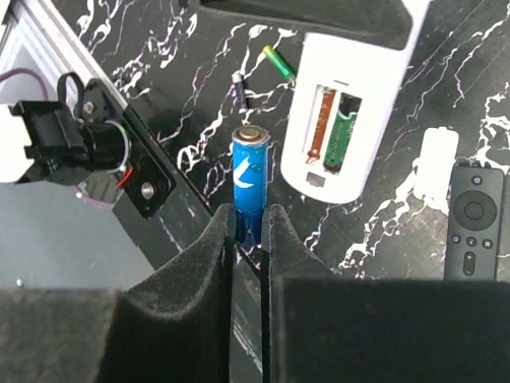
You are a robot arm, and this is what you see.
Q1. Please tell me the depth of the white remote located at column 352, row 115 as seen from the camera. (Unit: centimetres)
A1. Roughly 19.3 centimetres.

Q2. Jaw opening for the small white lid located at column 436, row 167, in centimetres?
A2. Something like 3.3 centimetres.

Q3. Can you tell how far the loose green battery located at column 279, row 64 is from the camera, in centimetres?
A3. Estimated at 43.6 centimetres.

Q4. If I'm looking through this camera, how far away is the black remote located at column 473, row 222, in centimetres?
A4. 35.0 centimetres.

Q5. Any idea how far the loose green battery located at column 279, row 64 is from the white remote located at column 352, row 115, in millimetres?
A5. About 256 millimetres, straight-line.

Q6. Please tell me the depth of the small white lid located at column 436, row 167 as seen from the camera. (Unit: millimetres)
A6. Approximately 372 millimetres.

